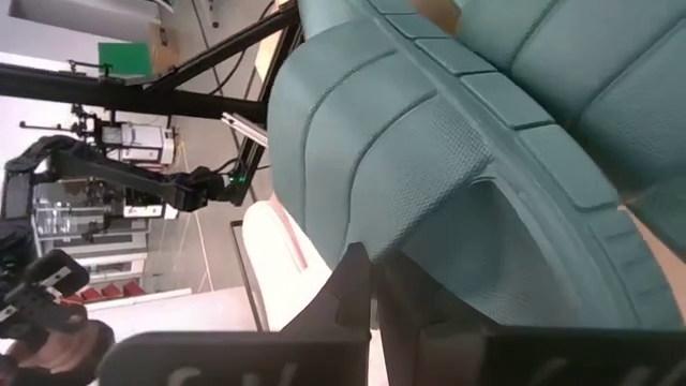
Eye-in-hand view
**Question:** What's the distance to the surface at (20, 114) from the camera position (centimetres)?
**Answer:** 493.0 cm.

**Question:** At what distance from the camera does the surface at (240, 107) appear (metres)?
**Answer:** 0.653 m.

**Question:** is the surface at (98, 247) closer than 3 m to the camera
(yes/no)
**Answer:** No.

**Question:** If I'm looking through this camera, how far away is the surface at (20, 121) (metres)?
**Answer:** 4.965 m.

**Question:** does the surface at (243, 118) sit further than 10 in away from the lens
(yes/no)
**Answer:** Yes.

